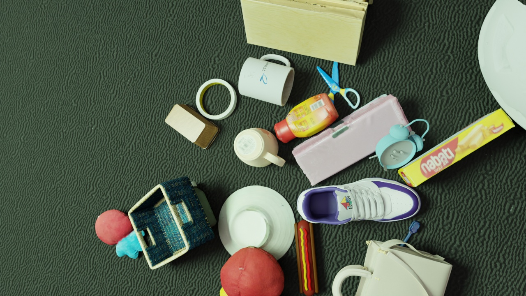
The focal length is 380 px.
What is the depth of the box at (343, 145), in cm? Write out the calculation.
Opposite edges: (300, 168), (401, 107)
Actual size ~ 24.7 cm
Size in pixels = sqrt((401 - 300)**2 + (168 - 107)**2) = 118 px
Depth = focal length * actual size / size in pixels = 380 * 24.7 / 118 = 79.5 cm
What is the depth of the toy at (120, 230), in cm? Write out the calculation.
Opposite edges: (111, 209), (134, 259)
Actual size ~ 12.8 cm
Size in pixels = sqrt((134 - 111)**2 + (259 - 209)**2) = 55 px
Depth = focal length * actual size / size in pixels = 380 * 12.8 / 55 = 88.4 cm
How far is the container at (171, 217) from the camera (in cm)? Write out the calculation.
Opposite edges: (137, 238), (201, 202)
Actual size ~ 15.5 cm
Size in pixels = sqrt((201 - 137)**2 + (238 - 202)**2) = 73 px
Depth = focal length * actual size / size in pixels = 380 * 15.5 / 73 = 80.7 cm
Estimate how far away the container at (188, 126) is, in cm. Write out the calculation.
Opposite edges: (171, 110), (213, 140)
Actual size ~ 11.9 cm
Size in pixels = sqrt((213 - 171)**2 + (140 - 110)**2) = 52 px
Depth = focal length * actual size / size in pixels = 380 * 11.9 / 52 = 87.0 cm
